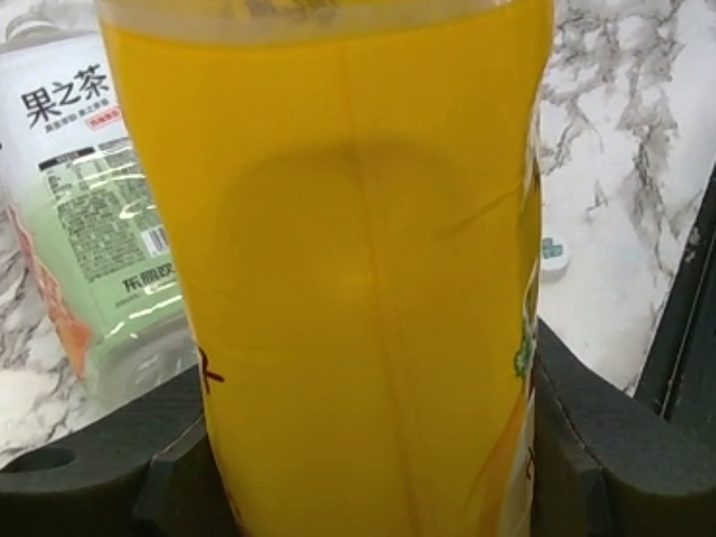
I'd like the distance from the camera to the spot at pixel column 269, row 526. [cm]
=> About 8.9 cm.
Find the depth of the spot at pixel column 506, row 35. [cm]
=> About 6.2 cm.
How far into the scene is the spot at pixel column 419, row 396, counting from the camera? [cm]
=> About 7.4 cm.
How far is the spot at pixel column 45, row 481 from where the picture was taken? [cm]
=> About 6.9 cm.
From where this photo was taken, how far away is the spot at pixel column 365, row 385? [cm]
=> About 7.3 cm.
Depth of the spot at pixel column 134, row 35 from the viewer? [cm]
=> About 6.2 cm.
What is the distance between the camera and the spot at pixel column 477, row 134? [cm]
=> About 6.3 cm.
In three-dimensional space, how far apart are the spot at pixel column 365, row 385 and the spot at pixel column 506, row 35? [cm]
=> About 3.5 cm.
